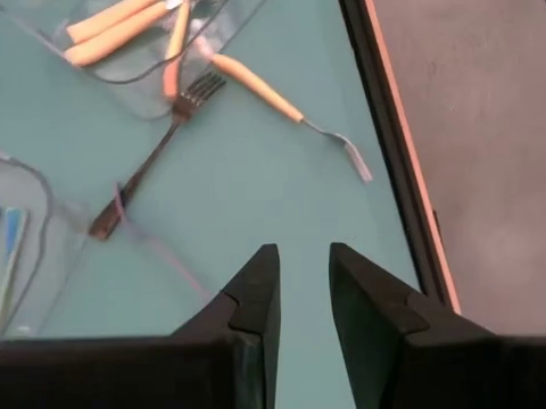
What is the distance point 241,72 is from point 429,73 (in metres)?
1.210

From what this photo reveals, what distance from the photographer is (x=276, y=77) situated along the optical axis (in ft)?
1.284

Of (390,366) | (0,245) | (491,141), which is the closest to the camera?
(390,366)

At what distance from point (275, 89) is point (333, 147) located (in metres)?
0.086

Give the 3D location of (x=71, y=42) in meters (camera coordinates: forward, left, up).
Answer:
(0.374, 0.209, 0.168)

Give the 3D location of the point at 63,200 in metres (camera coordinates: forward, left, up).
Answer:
(0.349, 0.203, 0.004)

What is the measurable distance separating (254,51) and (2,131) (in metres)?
0.265

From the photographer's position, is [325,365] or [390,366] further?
[325,365]

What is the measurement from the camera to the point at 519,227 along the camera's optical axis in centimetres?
130.6

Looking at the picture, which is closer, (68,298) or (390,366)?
(390,366)

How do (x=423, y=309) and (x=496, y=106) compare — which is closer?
(x=423, y=309)

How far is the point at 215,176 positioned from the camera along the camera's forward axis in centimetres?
37.0

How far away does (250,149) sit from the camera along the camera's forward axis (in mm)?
378

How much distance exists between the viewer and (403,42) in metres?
1.372

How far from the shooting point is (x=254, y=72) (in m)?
0.389

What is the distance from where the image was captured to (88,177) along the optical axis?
0.356 m

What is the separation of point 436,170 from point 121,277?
121.2 cm

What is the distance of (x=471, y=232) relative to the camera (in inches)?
50.60

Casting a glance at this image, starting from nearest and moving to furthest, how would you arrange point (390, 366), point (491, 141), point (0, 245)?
point (390, 366), point (0, 245), point (491, 141)

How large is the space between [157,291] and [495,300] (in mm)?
1278

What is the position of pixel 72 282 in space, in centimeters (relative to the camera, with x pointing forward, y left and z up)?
(34.0, 18.9, -7.3)

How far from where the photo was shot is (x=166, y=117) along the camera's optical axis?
14.68 inches

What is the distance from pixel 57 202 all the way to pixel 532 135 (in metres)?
1.563
